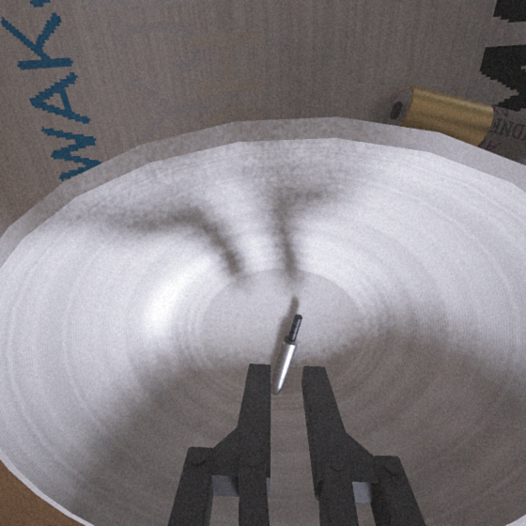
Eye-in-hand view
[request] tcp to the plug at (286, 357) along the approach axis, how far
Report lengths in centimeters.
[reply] 1.4 centimeters
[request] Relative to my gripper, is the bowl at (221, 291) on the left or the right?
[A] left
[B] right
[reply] [A]
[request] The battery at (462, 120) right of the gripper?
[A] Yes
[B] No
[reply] [A]
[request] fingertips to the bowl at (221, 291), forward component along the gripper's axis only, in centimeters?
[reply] 1.9 centimeters
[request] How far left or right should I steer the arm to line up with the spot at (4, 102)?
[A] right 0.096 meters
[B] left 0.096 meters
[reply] [B]
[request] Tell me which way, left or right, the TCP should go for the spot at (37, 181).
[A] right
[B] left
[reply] [B]
